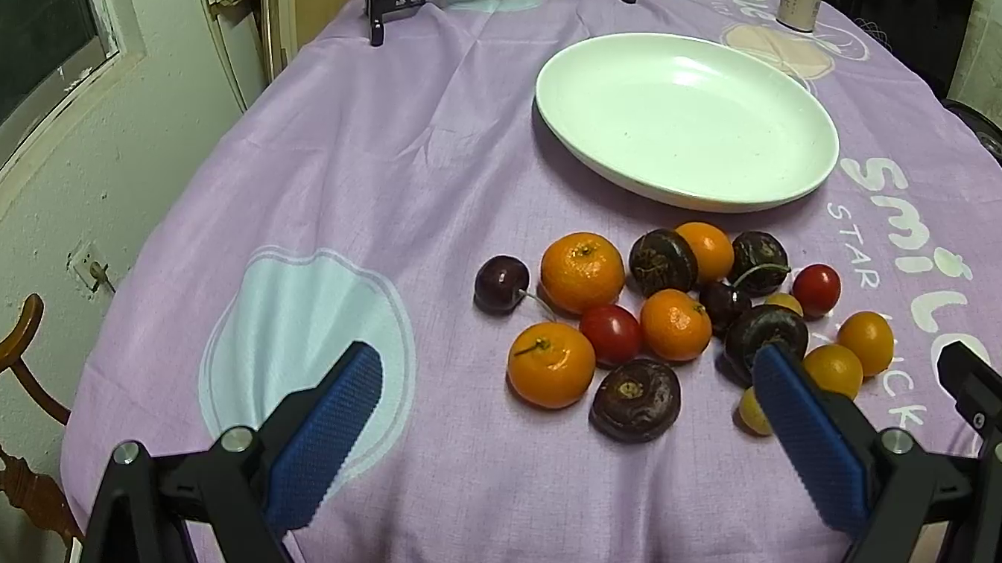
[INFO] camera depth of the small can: 23 inches
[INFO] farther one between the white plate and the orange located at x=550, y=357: the white plate
